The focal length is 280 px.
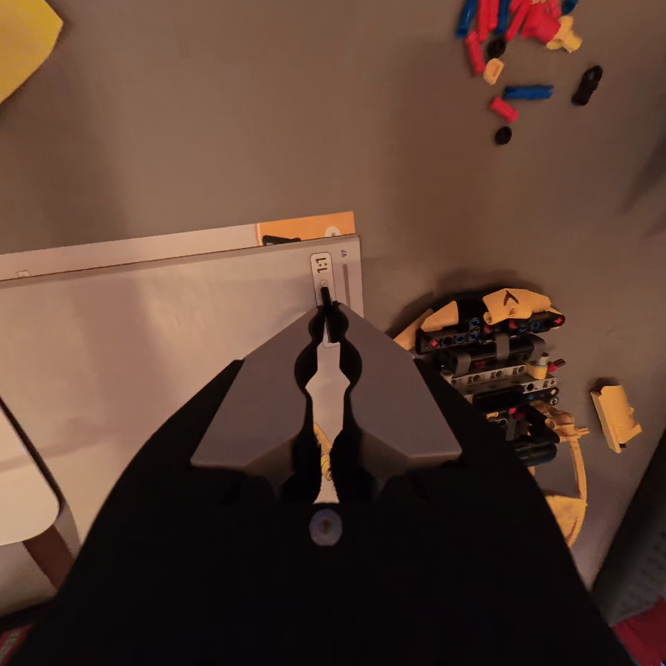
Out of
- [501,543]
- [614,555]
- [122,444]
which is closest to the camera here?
[501,543]

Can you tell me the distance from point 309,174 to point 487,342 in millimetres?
130

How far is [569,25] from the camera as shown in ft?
0.415

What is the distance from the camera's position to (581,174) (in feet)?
0.525

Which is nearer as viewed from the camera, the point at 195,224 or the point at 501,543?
the point at 501,543

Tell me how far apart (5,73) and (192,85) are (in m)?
0.065

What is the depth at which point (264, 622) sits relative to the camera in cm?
4.0

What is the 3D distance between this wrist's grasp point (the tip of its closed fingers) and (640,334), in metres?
0.244

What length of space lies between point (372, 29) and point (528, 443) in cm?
22.7

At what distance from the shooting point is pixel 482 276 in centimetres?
17.2

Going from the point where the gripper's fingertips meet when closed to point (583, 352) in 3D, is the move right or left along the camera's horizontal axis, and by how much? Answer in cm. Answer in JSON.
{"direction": "right", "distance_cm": 18.9}

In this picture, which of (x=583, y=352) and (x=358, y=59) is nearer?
(x=358, y=59)

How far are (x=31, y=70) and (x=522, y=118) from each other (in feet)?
0.704

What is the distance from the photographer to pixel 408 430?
7.1cm

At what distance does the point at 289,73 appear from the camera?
0.393ft

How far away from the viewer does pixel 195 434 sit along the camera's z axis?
0.070 meters

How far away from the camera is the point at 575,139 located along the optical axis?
15.3 centimetres

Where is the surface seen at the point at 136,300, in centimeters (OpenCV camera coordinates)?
(-9.7, -1.6, 13.8)

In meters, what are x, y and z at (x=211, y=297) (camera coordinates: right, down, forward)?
(-0.063, -0.018, 0.145)

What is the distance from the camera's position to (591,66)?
141 millimetres

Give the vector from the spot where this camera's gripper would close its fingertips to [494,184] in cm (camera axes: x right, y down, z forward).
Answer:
(8.8, -6.7, 0.0)

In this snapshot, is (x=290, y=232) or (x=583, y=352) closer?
(x=290, y=232)

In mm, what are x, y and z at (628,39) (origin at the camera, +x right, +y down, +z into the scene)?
(147, -147, 140)

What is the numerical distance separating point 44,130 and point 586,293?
0.999ft

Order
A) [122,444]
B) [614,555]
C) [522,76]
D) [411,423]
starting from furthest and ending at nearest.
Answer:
[614,555] → [122,444] → [522,76] → [411,423]

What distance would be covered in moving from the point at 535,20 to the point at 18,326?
0.275 metres

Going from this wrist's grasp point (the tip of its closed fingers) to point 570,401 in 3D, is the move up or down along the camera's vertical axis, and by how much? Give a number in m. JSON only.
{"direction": "down", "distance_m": 0.070}
